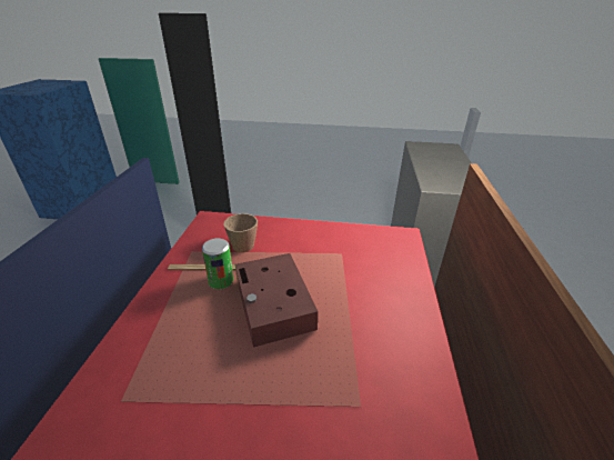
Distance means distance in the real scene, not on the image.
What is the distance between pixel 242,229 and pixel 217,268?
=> around 230 millimeters
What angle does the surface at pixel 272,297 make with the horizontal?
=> around 0 degrees
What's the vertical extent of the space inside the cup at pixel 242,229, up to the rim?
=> around 85 millimeters
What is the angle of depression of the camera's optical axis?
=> around 35 degrees
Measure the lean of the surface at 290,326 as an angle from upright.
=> around 0 degrees
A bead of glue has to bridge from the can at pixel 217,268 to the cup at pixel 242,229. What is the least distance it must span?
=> around 79 millimeters
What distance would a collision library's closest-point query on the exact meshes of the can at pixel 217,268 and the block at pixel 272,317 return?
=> around 9 millimeters
